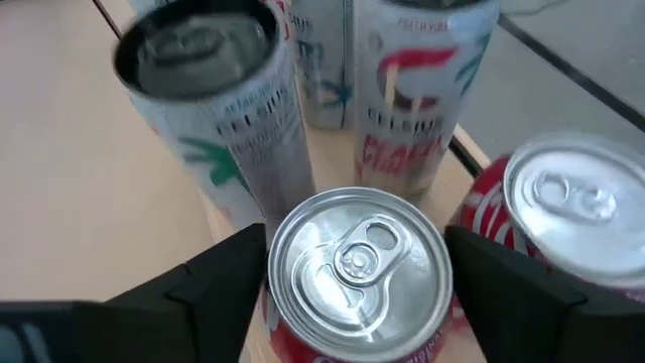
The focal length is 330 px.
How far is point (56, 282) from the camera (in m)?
0.261
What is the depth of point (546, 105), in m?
1.272
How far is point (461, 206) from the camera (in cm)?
12.9
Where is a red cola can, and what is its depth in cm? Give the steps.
Pixel: (359, 256)
Opposite edges: (268, 274), (452, 274)
Apparent size = 452 − 268 = 184 px
Real size ≈ 5.2 cm
Depth = focal length × real size / apparent size = 330 × 5.2 / 184 = 9.3 cm
